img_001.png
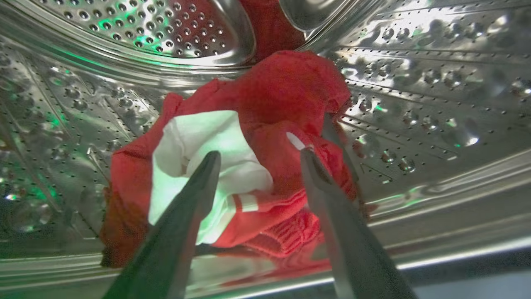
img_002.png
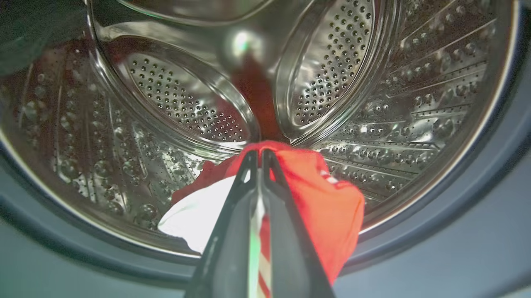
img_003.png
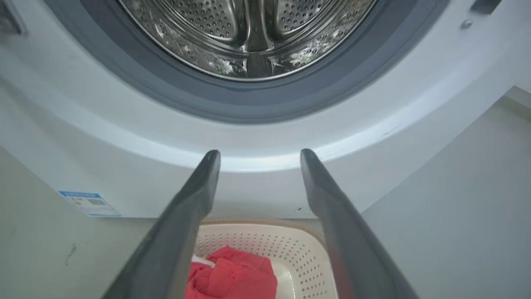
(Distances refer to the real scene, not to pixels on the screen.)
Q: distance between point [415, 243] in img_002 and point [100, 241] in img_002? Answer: approx. 0.272 meters
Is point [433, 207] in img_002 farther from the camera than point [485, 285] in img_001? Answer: yep
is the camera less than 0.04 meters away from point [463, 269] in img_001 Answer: nope
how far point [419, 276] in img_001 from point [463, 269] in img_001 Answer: approx. 0.020 meters
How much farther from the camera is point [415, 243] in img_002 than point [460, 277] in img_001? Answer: 0.090 meters
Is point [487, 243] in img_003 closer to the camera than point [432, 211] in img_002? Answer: nope
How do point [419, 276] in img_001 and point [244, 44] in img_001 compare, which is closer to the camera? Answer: point [419, 276] in img_001
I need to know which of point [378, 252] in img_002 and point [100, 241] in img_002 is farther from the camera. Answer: point [378, 252] in img_002
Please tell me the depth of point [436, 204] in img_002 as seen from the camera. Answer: approx. 0.176 meters
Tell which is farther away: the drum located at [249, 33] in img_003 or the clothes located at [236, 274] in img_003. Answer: the drum
